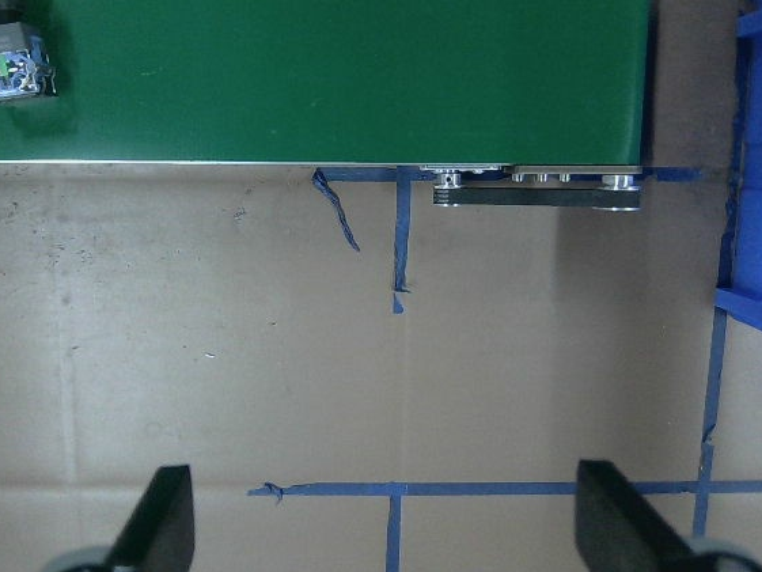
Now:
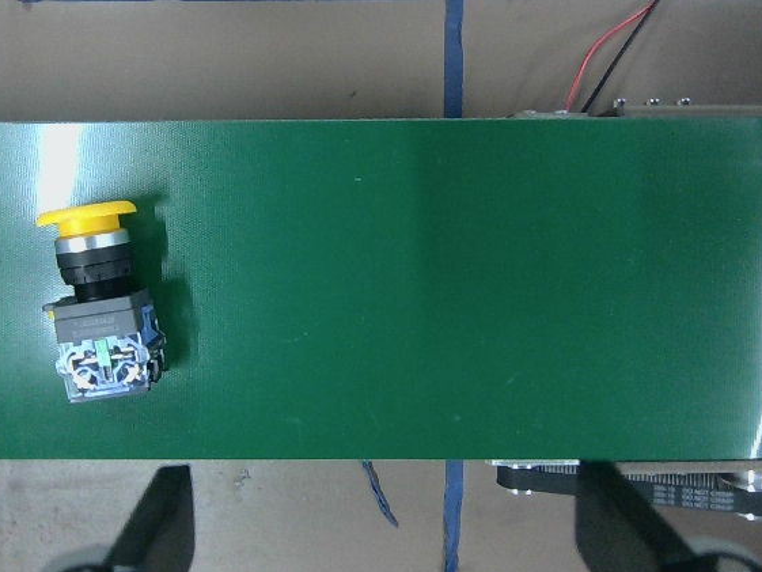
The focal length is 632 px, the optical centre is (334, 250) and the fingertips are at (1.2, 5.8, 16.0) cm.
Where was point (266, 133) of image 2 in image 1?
out of view
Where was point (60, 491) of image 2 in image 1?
[98, 223]
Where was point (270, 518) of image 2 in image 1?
[262, 245]
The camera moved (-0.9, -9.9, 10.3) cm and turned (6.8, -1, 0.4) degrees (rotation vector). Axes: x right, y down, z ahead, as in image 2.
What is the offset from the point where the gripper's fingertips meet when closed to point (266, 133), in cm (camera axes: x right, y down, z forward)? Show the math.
Match in image 1: out of view, so can't triangulate
Depth ≈ 27.8 cm
Right of the camera = (x - centre x) × depth / focal length = (266 - 334) × 27.8 / 632 = -3.0 cm
Down from the camera = (y - centre y) × depth / focal length = (133 - 250) × 27.8 / 632 = -5.1 cm
From the fingertips = (right, down, depth) - fingertips = (-3.0, -5.1, 27.8) - (1.2, 5.8, 16.0) = (-4.2, -10.9, 11.8) cm
Between the fingers? no
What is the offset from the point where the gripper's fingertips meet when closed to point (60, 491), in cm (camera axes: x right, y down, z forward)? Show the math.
Match in image 1: (98, 223)
Lens distortion: small
Corrected for the turn = (98, 223) rotated by (-6.8, 1, -0.4) degrees = (110, 300)
Disparity in y = 300 - 491 = -191 px
Pixels from centre = 300 - 250 = 50 px
Depth = (focal length × move down - pixels from centre × move ahead) / disparity = (632 × (-9.9) - 50 × 10.3) / (-191) = (-6256.8 - 515) / (-191) = -6771.8 / (-191) = 35.5 cm
Right of the camera = (x - centre x) × depth / focal length = (60 - 334) × 35.5 / 632 = -15.4 cm
Down from the camera = (y - centre y) × depth / focal length = (491 - 250) × 35.5 / 632 = 13.5 cm
From the fingertips = (right, down, depth) - fingertips = (-15.4, 13.5, 35.5) - (1.2, 5.8, 16.0) = (-16.6, 7.7, 19.5) cm
Between the fingers? no
